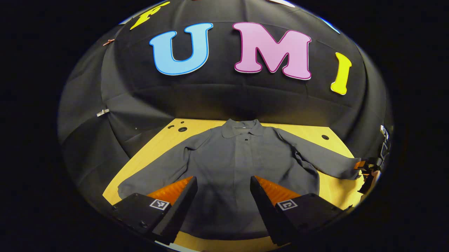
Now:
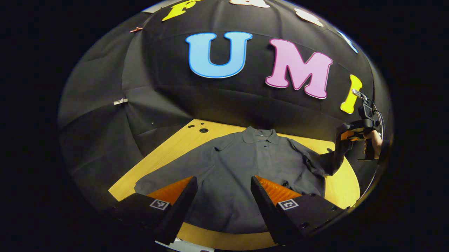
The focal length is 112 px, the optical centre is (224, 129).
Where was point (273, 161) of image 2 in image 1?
[254, 157]
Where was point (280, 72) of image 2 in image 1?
[249, 56]
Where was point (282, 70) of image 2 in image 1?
[252, 54]
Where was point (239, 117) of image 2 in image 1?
[218, 111]
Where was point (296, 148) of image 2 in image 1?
[283, 138]
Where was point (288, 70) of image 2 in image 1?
[259, 52]
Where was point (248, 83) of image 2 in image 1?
[218, 73]
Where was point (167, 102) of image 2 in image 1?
[146, 106]
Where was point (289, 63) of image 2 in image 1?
[259, 44]
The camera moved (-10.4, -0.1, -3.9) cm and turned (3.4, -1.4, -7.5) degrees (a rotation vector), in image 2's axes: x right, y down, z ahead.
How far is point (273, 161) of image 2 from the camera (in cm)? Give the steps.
Same point in image 1: (254, 157)
Lens distortion: too large to triangulate
Depth ~ 43.3 cm
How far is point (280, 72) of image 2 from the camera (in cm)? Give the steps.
Same point in image 1: (249, 56)
Lens distortion: too large to triangulate
Depth ~ 41.1 cm
